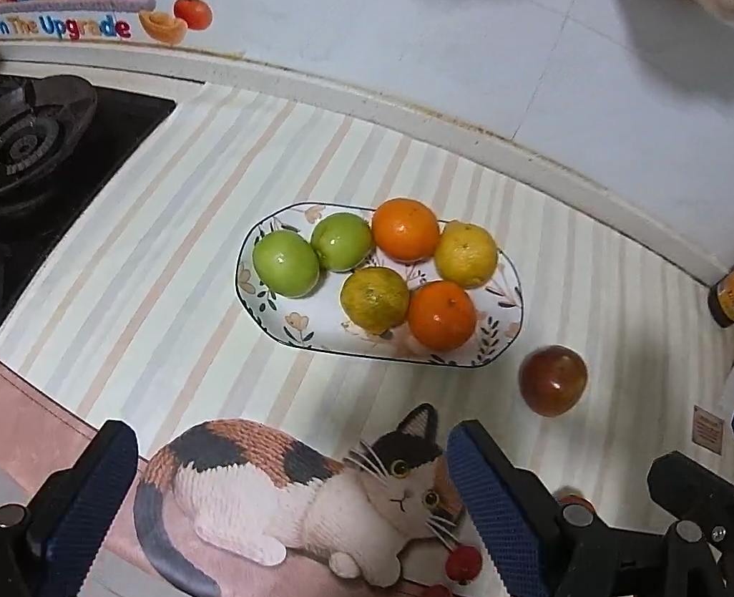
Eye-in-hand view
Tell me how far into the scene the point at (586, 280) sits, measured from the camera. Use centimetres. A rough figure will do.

About 48 centimetres.

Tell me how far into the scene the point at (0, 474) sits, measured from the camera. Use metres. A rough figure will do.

0.84 metres.

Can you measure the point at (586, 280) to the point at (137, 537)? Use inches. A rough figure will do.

I get 21 inches.

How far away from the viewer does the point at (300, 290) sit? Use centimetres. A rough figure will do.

Its depth is about 37 centimetres.

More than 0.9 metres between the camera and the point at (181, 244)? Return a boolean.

False

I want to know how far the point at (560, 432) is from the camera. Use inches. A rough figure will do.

The camera is 15 inches from the point at (560, 432).

